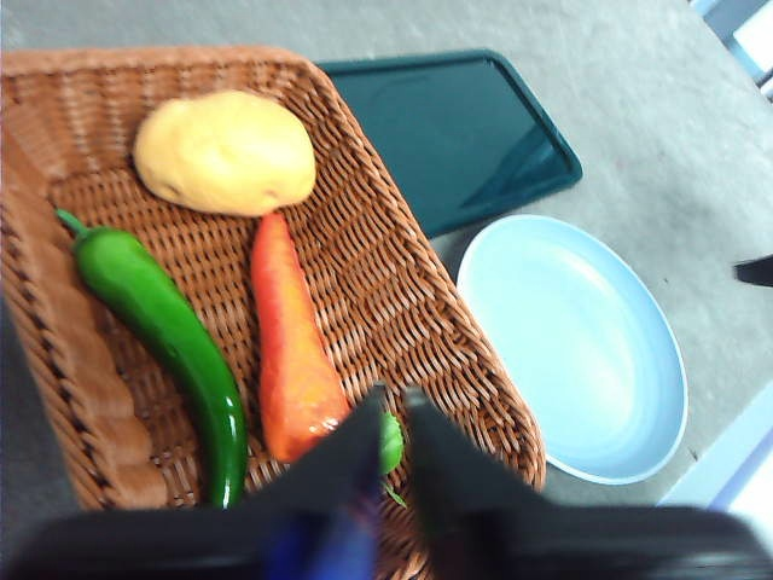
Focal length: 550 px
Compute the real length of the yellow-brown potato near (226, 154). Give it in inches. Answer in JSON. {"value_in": 3.6}
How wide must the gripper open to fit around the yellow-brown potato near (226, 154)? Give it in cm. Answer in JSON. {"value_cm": 6.5}
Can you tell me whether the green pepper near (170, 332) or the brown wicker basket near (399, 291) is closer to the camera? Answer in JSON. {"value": "green pepper"}
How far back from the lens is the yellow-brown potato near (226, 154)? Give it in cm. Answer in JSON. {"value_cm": 27.7}
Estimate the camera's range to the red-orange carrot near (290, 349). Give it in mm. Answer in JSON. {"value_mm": 268}
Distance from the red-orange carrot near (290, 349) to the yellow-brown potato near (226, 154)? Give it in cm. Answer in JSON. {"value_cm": 10.4}
